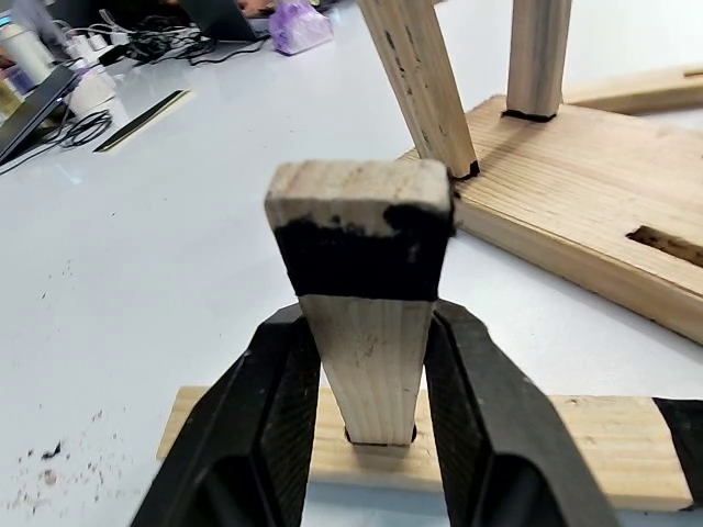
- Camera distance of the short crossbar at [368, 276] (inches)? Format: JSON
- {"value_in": 2.5}
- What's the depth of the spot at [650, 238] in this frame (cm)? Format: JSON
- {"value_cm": 16.5}
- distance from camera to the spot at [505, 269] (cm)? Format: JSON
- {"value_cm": 19.9}
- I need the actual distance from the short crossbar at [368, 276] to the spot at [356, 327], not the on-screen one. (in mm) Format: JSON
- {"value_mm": 16}
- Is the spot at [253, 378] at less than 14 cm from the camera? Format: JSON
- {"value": true}
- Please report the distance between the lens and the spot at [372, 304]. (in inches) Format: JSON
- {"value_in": 2.7}
